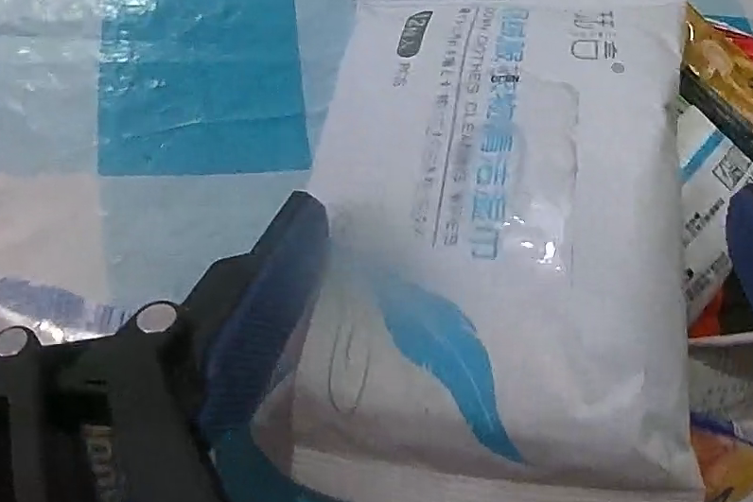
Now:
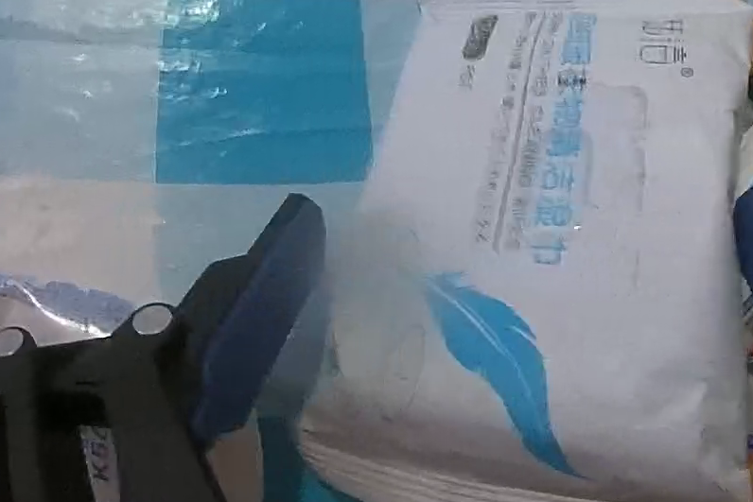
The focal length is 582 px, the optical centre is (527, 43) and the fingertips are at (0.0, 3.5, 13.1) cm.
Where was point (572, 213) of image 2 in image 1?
[507, 207]
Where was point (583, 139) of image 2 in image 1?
[516, 134]
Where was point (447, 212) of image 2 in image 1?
[386, 207]
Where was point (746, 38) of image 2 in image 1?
[678, 30]
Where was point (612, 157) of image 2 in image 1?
[545, 152]
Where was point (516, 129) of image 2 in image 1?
[451, 124]
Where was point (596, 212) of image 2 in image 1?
[530, 205]
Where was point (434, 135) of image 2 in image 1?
[367, 127]
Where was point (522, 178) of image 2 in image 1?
[458, 173]
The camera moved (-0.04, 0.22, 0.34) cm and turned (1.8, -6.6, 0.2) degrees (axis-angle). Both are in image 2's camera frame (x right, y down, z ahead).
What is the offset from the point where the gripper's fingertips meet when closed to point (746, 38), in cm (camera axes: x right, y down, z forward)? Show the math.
Match in image 1: (678, 30)
Lens distortion: too large to triangulate
Depth ≈ 13.8 cm
Right of the camera ≈ 5.5 cm
Down from the camera ≈ -0.1 cm
Offset = (right, down, depth) − fingertips = (5.5, -0.1, 13.8) − (0.0, 3.5, 13.1) = (5.5, -3.6, 0.7) cm
Between the fingers? no
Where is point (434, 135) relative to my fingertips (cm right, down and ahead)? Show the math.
Match in image 1: (367, 127)
Lens distortion: small
Corrected for the turn = (367, 127) rotated by (-1.8, 6.6, -0.2) degrees = (437, 144)
Shift in y = 144 − 135 = 9 px, too small to triangulate
Depth ≈ 13.6 cm
Right of the camera = (x − centre x) × depth ÷ focal length = (434 − 527) × 13.6 ÷ 582 = -2.2 cm
Down from the camera = (y − centre y) × depth ÷ focal length = (135 − 43) × 13.6 ÷ 582 = 2.1 cm
Offset = (right, down, depth) − fingertips = (-2.2, 2.1, 13.6) − (0.0, 3.5, 13.1) = (-2.2, -1.4, 0.5) cm
Between the fingers? maybe
